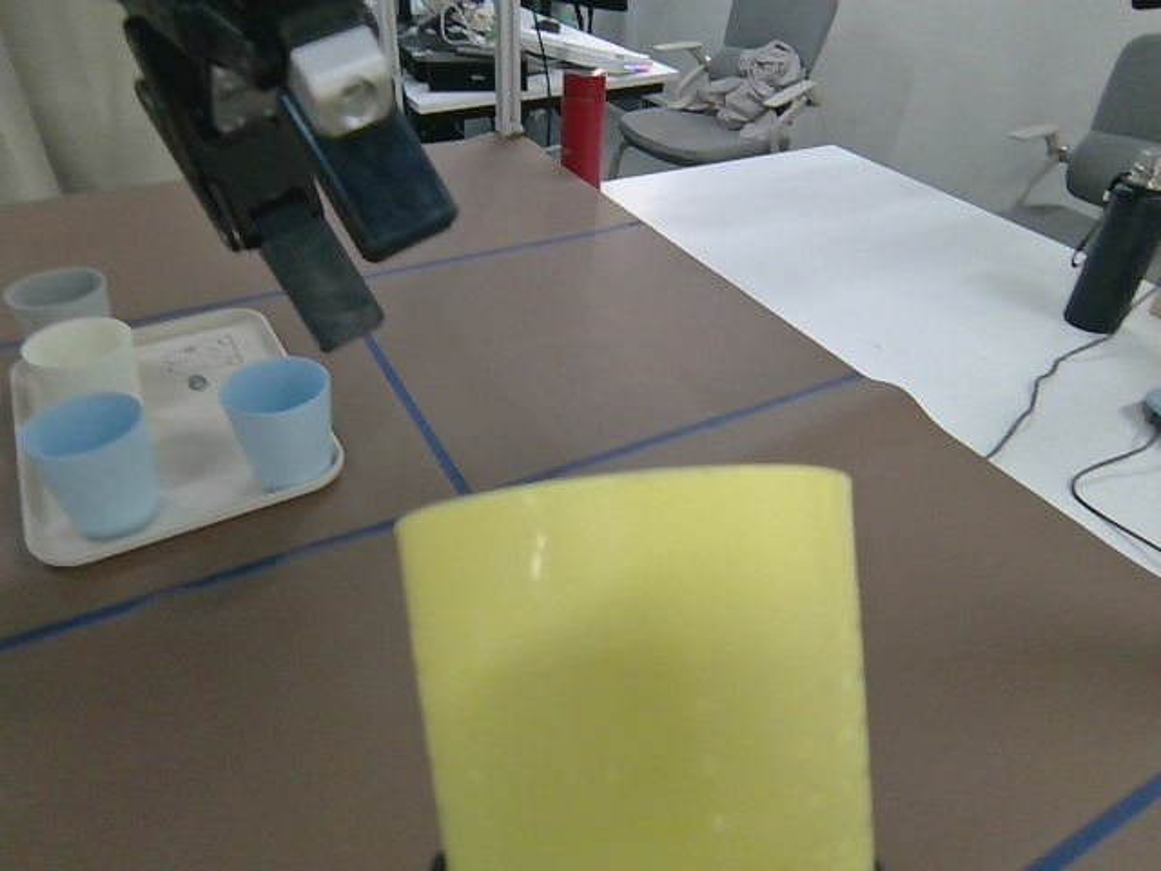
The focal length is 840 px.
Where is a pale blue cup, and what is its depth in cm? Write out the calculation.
Position in the image: (276, 400)
Opposite edges: (263, 361), (312, 478)
Span in pixels = √((312 - 263)² + (478 - 361)²) = 127 px
Physical span ≈ 9.4 cm
Depth = focal length × physical span / span in pixels = 840 × 9.4 / 127 = 62.2 cm
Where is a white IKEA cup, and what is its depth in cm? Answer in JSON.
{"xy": [46, 298], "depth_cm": 71.7}
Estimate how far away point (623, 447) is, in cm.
69.8
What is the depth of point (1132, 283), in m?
1.041
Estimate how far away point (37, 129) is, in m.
1.534
